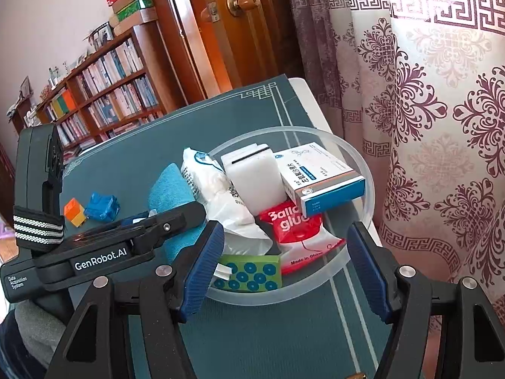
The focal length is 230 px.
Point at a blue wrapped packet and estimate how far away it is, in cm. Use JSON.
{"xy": [101, 206], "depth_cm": 29.3}
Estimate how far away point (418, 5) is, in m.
0.156
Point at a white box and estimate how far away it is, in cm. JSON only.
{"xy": [254, 179], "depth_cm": 21.1}
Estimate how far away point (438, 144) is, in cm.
23.4
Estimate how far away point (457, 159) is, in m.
0.232
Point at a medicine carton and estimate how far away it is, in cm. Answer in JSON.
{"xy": [321, 179], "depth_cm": 20.3}
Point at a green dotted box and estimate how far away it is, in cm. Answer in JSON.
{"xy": [252, 272], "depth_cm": 16.0}
